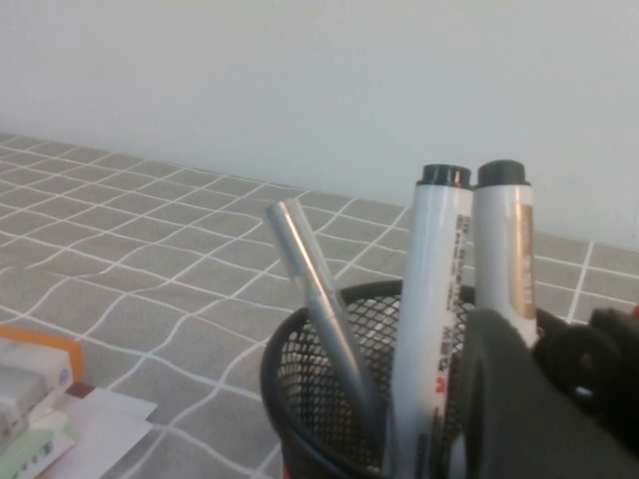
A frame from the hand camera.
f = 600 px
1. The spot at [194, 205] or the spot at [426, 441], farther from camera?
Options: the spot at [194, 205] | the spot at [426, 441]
the spot at [194, 205]
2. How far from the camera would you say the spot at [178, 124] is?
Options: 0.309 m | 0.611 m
0.611 m
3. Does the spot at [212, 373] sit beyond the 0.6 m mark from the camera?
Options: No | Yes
No
